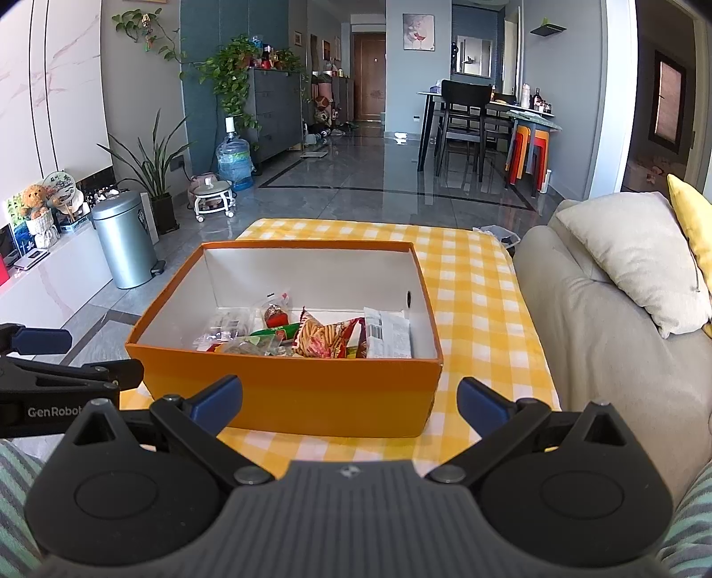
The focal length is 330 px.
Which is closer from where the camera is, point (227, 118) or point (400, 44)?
point (227, 118)

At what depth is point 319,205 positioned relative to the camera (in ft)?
6.745

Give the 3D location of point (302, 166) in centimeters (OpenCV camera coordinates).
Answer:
(-45.5, -123.7, 291.7)

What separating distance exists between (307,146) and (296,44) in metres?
1.537

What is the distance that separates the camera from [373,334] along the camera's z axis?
1.284 ft

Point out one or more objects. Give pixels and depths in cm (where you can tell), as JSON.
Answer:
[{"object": "beige sofa", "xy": [591, 311], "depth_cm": 52.8}, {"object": "cream cushion", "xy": [640, 254]}, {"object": "box", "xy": [297, 393], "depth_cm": 28.0}, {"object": "white packet", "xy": [386, 334], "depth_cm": 39.7}]

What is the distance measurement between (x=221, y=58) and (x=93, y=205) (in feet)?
5.147

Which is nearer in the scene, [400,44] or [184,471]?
[184,471]

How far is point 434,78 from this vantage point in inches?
147.44

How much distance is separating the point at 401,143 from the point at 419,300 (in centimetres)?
422.1

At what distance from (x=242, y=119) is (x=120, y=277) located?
174.6 cm

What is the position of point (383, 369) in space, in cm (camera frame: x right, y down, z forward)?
(2.5, 5.5, 25.9)

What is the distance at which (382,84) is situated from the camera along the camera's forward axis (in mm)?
4752

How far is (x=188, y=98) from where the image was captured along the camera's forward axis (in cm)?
191.1

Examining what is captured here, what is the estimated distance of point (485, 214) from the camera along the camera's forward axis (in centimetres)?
199.7

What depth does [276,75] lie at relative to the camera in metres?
2.581

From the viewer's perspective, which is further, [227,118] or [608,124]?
[227,118]

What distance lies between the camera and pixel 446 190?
239.4cm
